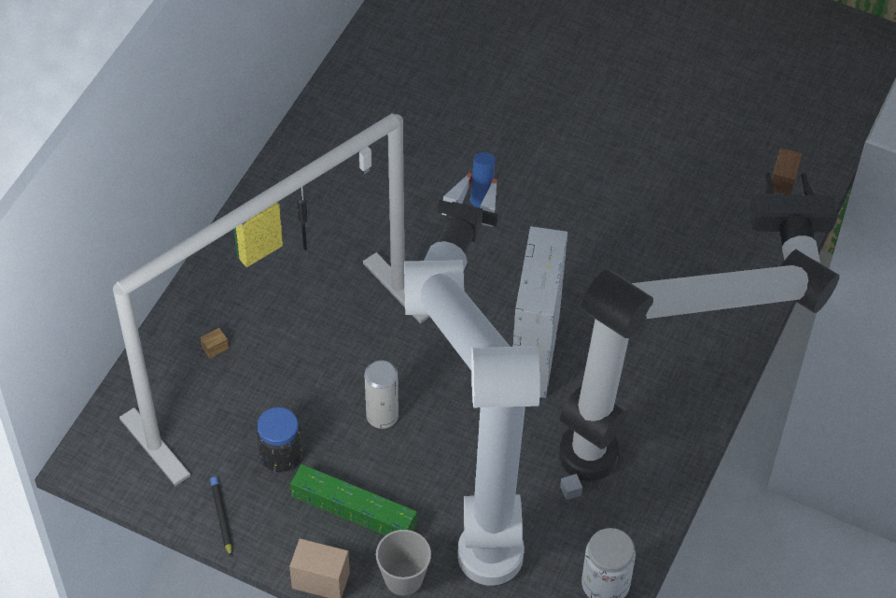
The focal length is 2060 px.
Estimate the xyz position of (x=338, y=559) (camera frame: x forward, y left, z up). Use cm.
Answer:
(317.6, 16.9, -40.0)

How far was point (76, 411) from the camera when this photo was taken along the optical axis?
339.1 cm

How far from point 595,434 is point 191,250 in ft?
2.29

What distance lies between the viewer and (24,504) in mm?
4160

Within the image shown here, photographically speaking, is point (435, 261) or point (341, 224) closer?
point (435, 261)

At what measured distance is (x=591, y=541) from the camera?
3.15m

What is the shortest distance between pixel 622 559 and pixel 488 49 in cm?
114.6

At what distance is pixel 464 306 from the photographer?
2.88 m

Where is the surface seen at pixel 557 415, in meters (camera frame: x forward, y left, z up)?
(3.414, -0.181, -0.192)

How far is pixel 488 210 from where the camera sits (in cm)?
314.8

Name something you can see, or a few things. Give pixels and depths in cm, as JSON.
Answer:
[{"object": "box", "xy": [351, 502], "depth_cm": 326.8}, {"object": "block", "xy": [785, 171], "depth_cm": 339.5}]

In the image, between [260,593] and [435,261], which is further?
[260,593]

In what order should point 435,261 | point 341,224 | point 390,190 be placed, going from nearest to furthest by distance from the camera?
point 435,261 < point 390,190 < point 341,224

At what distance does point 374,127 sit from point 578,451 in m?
0.62

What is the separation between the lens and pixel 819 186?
368.8 centimetres

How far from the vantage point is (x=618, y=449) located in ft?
10.96

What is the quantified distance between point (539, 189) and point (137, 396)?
86.4cm

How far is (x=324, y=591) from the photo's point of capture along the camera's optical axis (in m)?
3.21
